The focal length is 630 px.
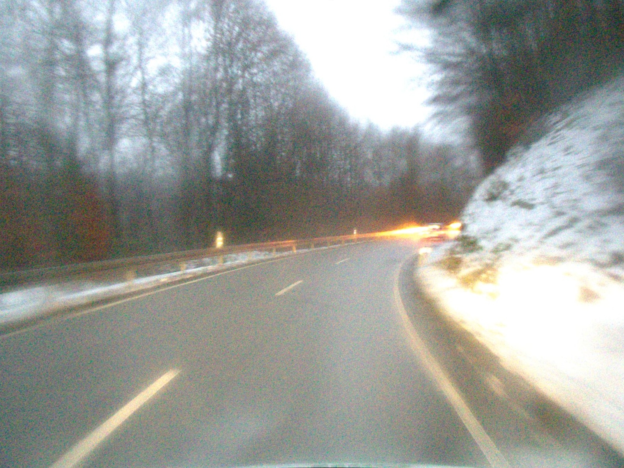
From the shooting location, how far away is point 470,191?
20430 millimetres

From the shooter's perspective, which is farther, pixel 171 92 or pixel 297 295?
pixel 171 92

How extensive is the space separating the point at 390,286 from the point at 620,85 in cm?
712

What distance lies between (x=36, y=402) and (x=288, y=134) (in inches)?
1308

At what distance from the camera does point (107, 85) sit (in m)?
35.0

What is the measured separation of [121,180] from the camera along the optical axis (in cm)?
2966

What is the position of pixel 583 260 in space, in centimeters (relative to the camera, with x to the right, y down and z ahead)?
(446, 41, 1023)

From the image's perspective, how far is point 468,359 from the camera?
25.2 feet

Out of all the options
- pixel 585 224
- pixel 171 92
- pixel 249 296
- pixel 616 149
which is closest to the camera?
pixel 585 224

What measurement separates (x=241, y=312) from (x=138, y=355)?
13.2 feet

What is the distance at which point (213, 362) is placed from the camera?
7433mm

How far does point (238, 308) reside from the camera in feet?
40.1

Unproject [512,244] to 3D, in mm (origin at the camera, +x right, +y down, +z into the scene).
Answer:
(3769, 185, 11750)

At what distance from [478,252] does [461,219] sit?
198 inches

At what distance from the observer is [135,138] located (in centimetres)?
3159

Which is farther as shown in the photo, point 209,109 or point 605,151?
point 209,109

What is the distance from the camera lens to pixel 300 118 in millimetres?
39334

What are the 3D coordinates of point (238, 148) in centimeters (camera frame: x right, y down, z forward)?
(-498, -553, 4261)

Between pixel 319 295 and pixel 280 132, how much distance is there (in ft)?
80.4

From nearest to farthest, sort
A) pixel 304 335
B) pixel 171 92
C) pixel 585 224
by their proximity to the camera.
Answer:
1. pixel 304 335
2. pixel 585 224
3. pixel 171 92

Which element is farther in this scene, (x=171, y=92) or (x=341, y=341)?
(x=171, y=92)

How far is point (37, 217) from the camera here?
61.7 ft

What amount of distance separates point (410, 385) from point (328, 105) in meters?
34.7
